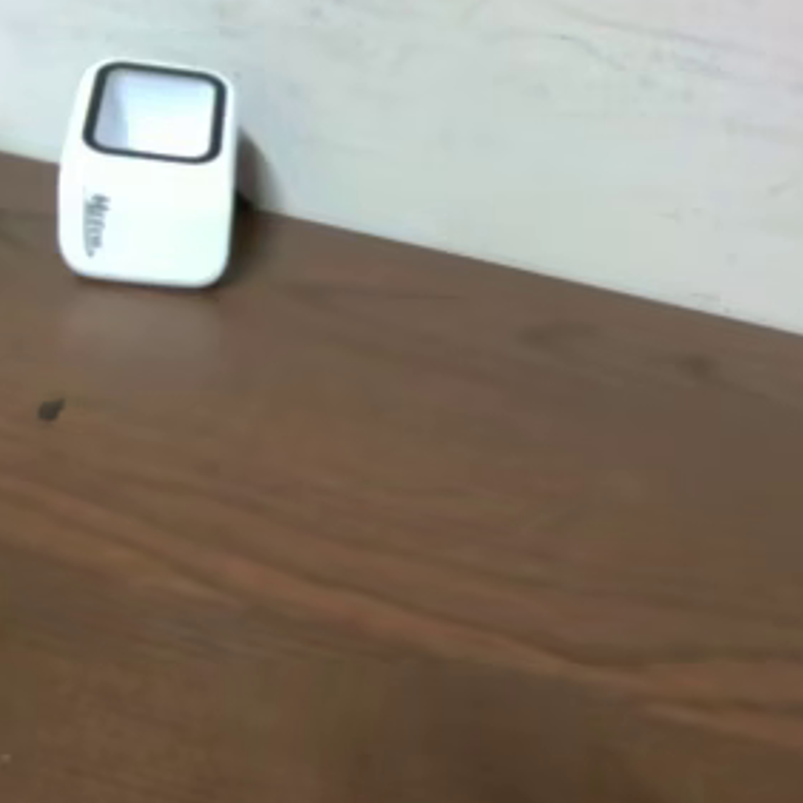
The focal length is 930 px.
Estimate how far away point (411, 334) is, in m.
0.494
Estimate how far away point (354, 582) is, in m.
0.335
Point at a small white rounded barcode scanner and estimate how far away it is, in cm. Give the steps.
Location: (152, 132)
Endpoints: (60, 164), (233, 181)
Span in pixels = sqrt((233 - 60)^2 + (181 - 164)^2) = 174 px
Physical span: about 8.6 cm
Depth = focal length * physical span / span in pixels = 930 * 8.6 / 174 = 46.0 cm
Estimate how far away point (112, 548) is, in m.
0.329
